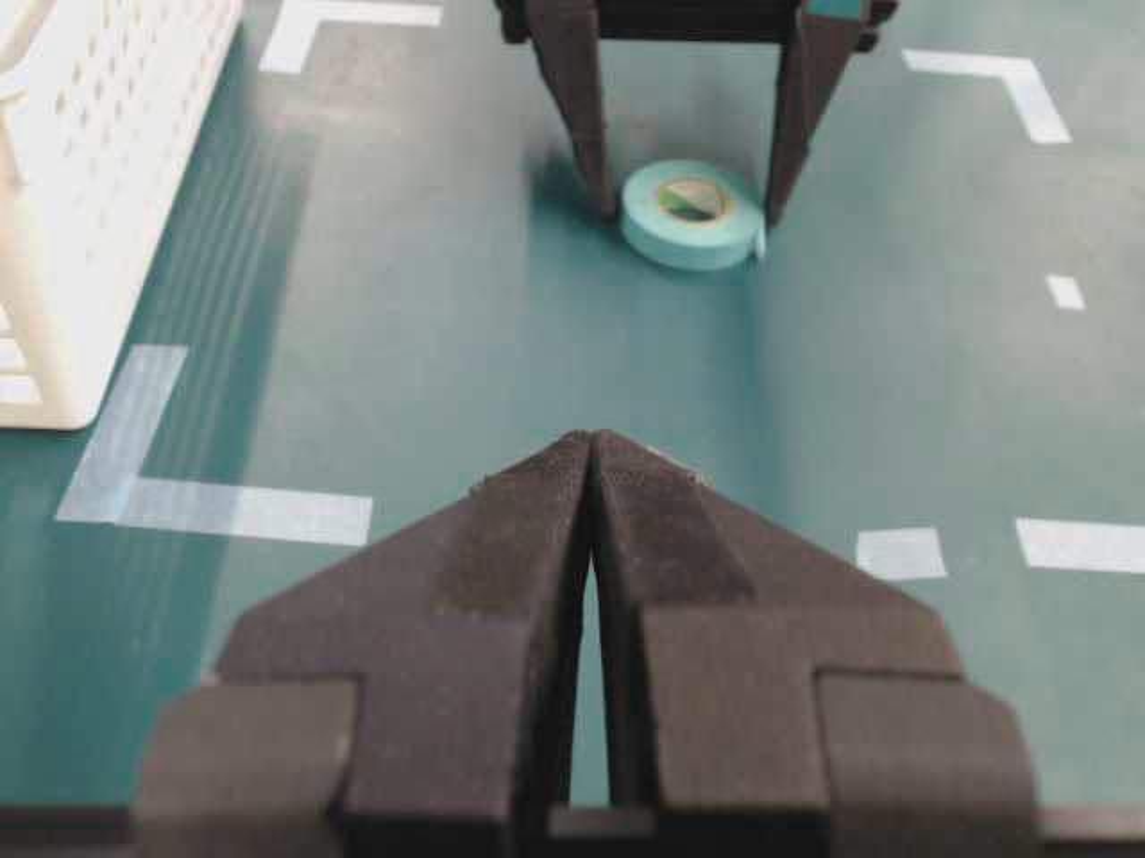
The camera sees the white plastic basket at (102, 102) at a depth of 32.2 cm.
